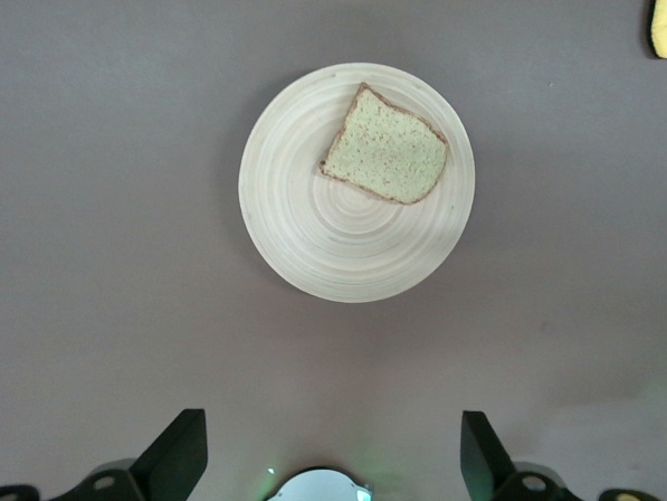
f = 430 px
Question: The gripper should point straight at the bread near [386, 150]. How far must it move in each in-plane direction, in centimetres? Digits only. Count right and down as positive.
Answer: [+4.0, -18.1]

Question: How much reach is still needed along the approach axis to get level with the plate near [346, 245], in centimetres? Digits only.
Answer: 43.6

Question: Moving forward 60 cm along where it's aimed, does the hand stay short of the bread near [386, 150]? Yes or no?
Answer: No

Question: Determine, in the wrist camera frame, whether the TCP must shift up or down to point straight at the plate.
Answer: up

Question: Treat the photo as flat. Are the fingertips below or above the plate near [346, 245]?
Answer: Below

